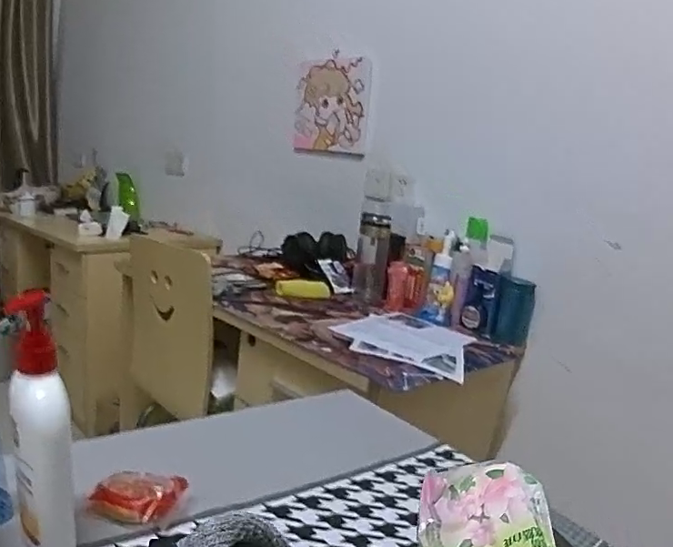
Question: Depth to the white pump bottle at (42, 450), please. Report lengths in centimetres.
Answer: 31.1 centimetres

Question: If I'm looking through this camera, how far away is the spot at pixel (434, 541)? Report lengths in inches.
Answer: 7.2 inches

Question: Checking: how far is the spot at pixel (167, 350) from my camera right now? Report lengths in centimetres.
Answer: 126.8 centimetres

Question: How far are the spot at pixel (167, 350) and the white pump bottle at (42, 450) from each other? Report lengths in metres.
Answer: 0.981 metres

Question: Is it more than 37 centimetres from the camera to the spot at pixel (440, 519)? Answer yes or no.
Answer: no

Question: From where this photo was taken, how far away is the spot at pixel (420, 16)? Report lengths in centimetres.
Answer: 143.6 centimetres

